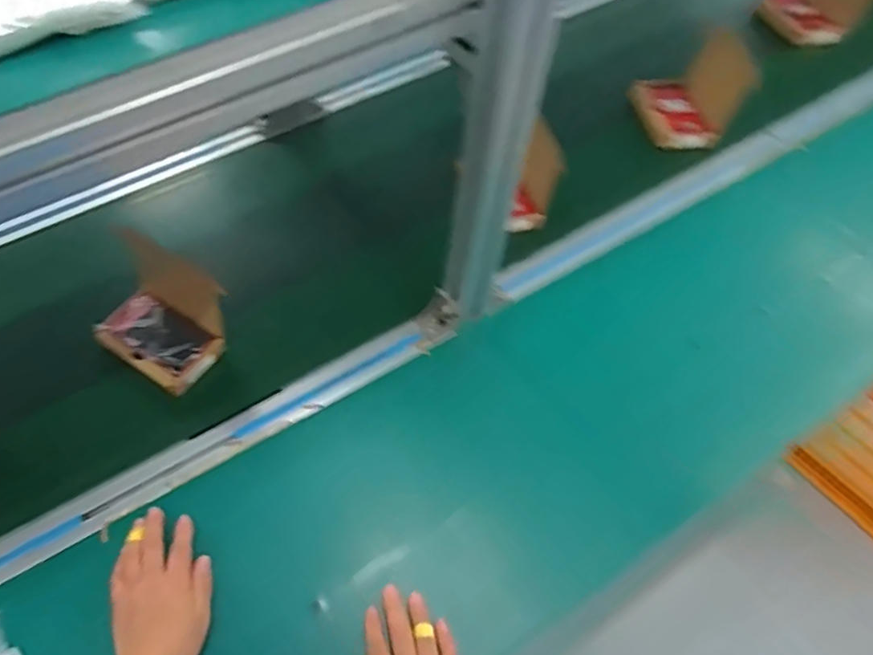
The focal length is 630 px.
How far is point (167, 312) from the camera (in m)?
0.720
